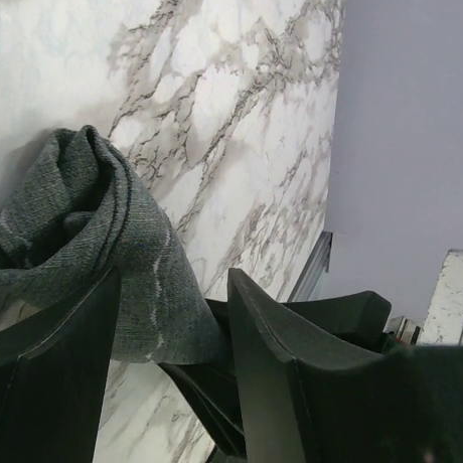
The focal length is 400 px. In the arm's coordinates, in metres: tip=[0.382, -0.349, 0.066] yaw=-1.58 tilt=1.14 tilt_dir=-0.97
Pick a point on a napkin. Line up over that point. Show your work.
Napkin: pixel (74, 221)
Spot straight below the gripper: (155, 271)
Offset right in the image ≈ -0.019 m
Offset up in the image ≈ 0.023 m
Image right, in the arm's axes = (cos(yaw), sin(yaw)) = (cos(-1.58), sin(-1.58)) = (-0.009, -1.000)
Image up, in the arm's axes = (-sin(yaw), cos(yaw)) = (1.000, -0.009)
Move = offset right × image right + offset up × image up = -0.019 × (-0.009, -1.000) + 0.023 × (1.000, -0.009) = (0.023, 0.019) m
Target = tip + move = (0.382, -0.349) + (0.023, 0.019) = (0.405, -0.330) m
Distance to move = √(0.023² + 0.019²) = 0.030 m
Lined up before the move (within 0.02 m)? 0.030 ≥ 0.02, so no
